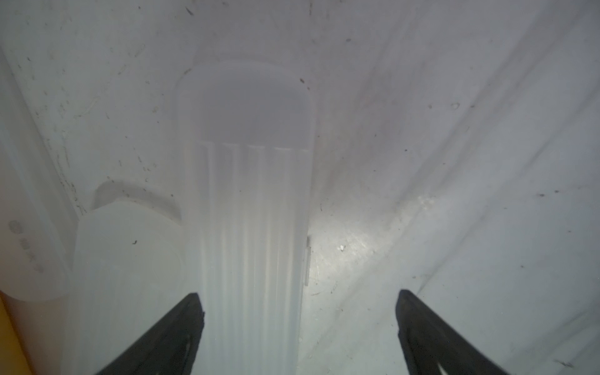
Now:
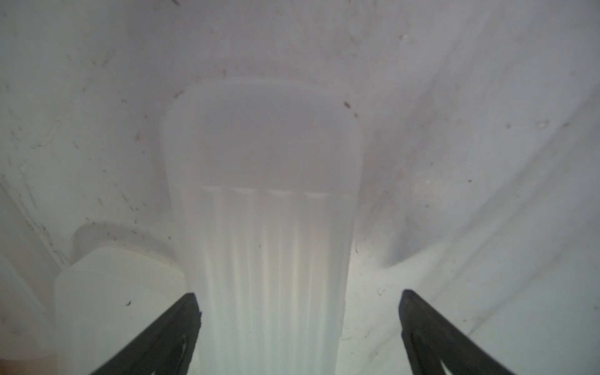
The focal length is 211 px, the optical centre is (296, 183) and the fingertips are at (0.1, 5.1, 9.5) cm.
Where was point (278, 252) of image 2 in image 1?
[255, 198]
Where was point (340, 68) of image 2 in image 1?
[304, 58]
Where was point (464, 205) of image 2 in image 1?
[403, 170]
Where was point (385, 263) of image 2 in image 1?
[344, 221]
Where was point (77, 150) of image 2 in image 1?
[107, 120]
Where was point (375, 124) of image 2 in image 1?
[330, 102]
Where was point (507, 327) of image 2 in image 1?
[450, 285]
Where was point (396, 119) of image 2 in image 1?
[346, 99]
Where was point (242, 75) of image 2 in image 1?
[233, 61]
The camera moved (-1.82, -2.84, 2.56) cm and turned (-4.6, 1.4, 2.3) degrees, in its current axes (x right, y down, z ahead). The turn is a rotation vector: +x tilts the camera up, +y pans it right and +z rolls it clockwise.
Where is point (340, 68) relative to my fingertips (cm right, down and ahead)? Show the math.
In image 1: (304, 58)
Lens distortion: small
With the camera's turn undone = (304, 58) rotated by (4.6, -1.4, -2.3) degrees = (293, 34)
Shift in x = 293 - 340 = -47 px
Pixels from centre = 293 - 296 = -3 px
Depth = (focal length · move right - pixels from centre · move ahead) / shift = (211 · (-1.82) - (-3) · 2.56) / (-47) = (-384.02 - (-7.68)) / (-47) = -376.34 / (-47) = 8.0 cm
Right of the camera ≈ 1.7 cm
Down from the camera ≈ -4.1 cm
From the fingertips = (right, down, depth) - fingertips = (1.7, -4.1, 8.0) - (0.1, 5.1, 9.5) = (1.6, -9.2, -1.5) cm
Between the fingers? no
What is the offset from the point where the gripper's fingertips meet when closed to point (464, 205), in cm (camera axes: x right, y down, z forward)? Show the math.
In image 1: (403, 170)
Lens distortion: small
With the camera's turn undone = (403, 170) rotated by (4.6, -1.4, -2.3) degrees = (397, 149)
Shift in x = 397 - 464 = -67 px
Pixels from centre = 397 - 296 = 101 px
Depth = (focal length · move right - pixels from centre · move ahead) / shift = (211 · (-1.82) - 101 · 2.56) / (-67) = (-384.02 - 258.56) / (-67) = -642.58 / (-67) = 9.6 cm
Right of the camera = (x - centre x) · depth / focal length = (464 - 296) · 9.6 / 211 = 7.6 cm
Down from the camera = (y - centre y) · depth / focal length = (205 - 183) · 9.6 / 211 = 1.0 cm
From the fingertips = (right, down, depth) - fingertips = (7.6, 1.0, 9.6) - (0.1, 5.1, 9.5) = (7.5, -4.1, 0.1) cm
Between the fingers? no
